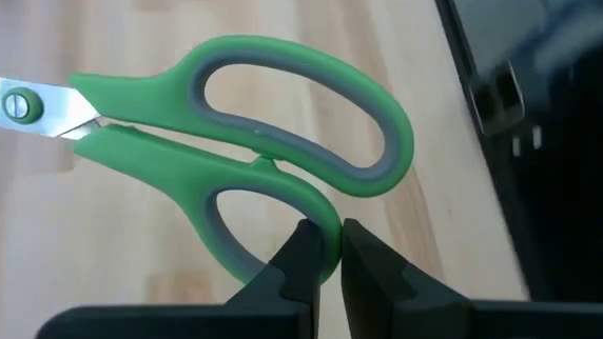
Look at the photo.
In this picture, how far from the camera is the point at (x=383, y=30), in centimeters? 32 centimeters
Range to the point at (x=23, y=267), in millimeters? 214 millimeters
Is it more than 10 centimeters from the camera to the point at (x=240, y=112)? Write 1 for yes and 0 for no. 1
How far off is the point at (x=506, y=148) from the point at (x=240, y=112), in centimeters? 23 centimeters
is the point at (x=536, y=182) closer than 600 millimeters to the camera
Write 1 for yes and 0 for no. 1
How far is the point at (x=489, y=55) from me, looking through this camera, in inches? 13 inches
